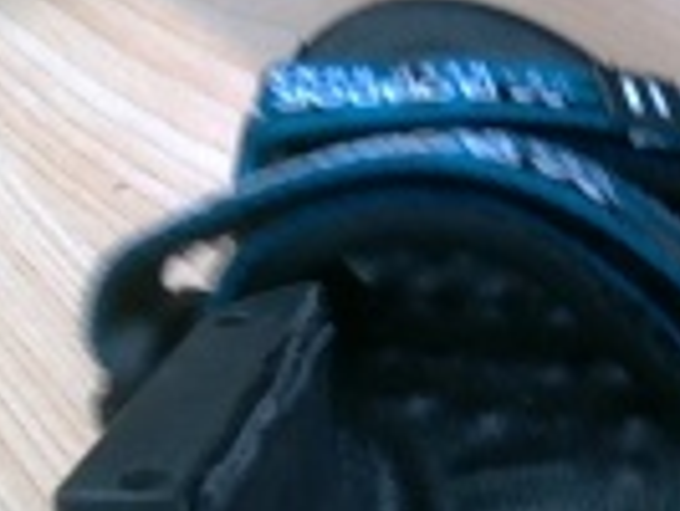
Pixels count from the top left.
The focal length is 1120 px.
Depth-wise, which is further back, the spot at pixel (7, 43) or the spot at pixel (150, 416)? Use a full sentence.
Between the spot at pixel (7, 43) and the spot at pixel (150, 416), the object deeper in the scene is the spot at pixel (7, 43).
Depth-wise, which is further back, the spot at pixel (222, 140) or the spot at pixel (115, 467)? Use a full sentence.
Between the spot at pixel (222, 140) and the spot at pixel (115, 467), the object deeper in the scene is the spot at pixel (222, 140).
Depth-wise, which is further back, the spot at pixel (411, 212) or the spot at pixel (201, 380)? Use a full sentence.
Between the spot at pixel (411, 212) and the spot at pixel (201, 380), the object deeper in the scene is the spot at pixel (411, 212).
Can you measure the spot at pixel (411, 212) to the spot at pixel (222, 140)? Use a full sentence.
Taking depth into account, the spot at pixel (411, 212) and the spot at pixel (222, 140) are 13.4 centimetres apart.
Would you say the spot at pixel (181, 472) lies more than 4 centimetres from where the camera is? Return a boolean.
True
